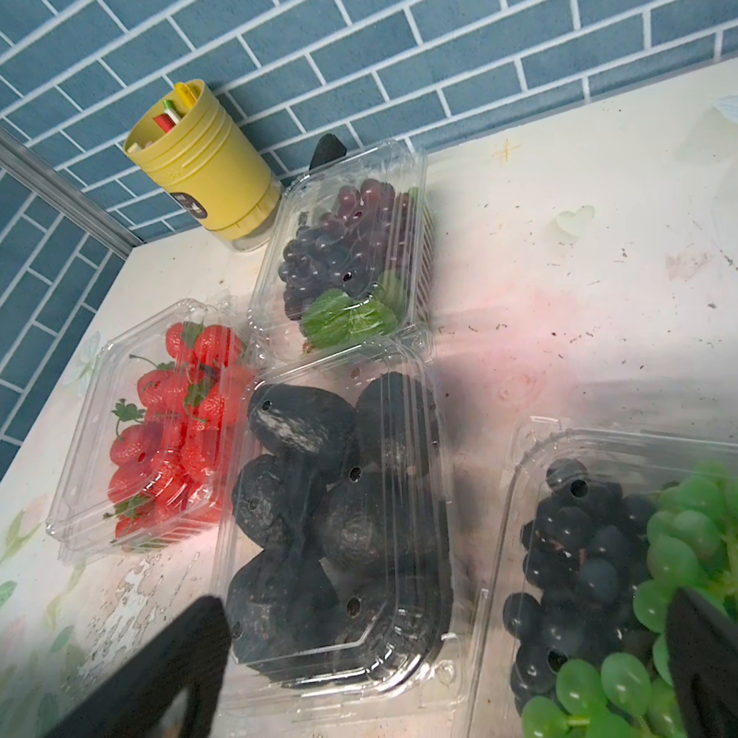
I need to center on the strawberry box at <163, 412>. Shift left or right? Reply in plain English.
To center on the strawberry box at <163, 412>, the arm must translate left.
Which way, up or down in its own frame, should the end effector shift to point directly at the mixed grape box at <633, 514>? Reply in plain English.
In the tool frame, pointing straight at the mixed grape box at <633, 514> requires the gripper to move down.
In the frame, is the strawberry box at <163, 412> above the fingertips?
Yes.
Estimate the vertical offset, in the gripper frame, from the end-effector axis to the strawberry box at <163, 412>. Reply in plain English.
For the arm to point straight at the strawberry box at <163, 412>, its up/down shift in the gripper's frame is 135 millimetres down.
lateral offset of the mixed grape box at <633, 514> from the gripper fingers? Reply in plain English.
The off-center distance of the mixed grape box at <633, 514> from the gripper centerline is 92 millimetres right.
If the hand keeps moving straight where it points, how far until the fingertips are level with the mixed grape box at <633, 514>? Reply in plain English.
The mixed grape box at <633, 514> lies ahead of the gripper tips, along the gripper axis, by 94 millimetres.
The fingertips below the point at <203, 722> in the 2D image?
No.
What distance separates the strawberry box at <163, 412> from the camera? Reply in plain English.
The image puts the strawberry box at <163, 412> at a depth of 400 millimetres.
